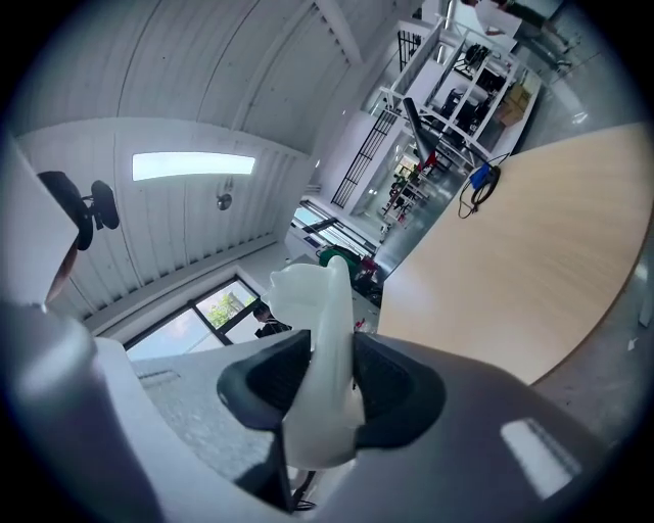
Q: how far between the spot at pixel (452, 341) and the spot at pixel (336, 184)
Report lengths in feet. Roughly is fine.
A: 16 ft
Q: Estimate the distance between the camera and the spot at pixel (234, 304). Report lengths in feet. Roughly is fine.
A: 7 ft
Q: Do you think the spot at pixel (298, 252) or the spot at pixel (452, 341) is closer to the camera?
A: The spot at pixel (452, 341)
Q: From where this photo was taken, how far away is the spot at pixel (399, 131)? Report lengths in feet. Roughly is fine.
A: 12 ft
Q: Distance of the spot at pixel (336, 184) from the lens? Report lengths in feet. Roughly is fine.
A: 15 ft
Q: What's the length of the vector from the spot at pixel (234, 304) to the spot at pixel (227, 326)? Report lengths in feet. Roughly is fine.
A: 1 ft
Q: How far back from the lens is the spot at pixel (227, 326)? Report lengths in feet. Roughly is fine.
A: 6 ft
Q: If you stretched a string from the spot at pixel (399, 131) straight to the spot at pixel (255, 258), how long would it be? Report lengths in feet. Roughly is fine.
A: 17 ft
